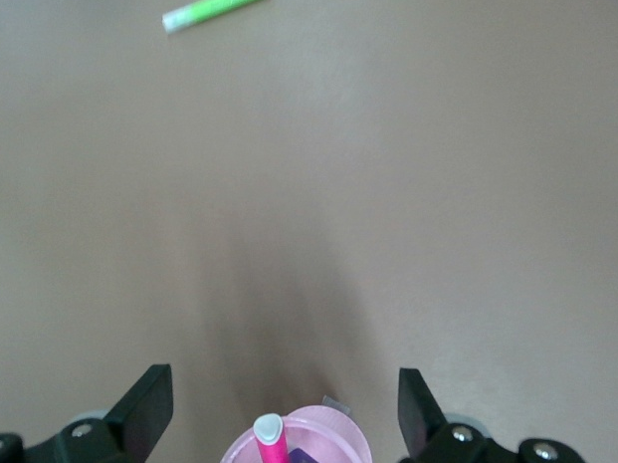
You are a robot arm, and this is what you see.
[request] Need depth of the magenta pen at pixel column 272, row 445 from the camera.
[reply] 19.7 cm
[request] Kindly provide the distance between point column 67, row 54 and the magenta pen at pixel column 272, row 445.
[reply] 51.2 cm
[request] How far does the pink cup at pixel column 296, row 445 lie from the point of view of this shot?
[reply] 22.1 cm
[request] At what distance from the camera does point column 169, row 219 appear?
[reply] 37.7 cm
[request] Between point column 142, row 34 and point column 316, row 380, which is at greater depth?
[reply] Point column 142, row 34
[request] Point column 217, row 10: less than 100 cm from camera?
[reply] Yep
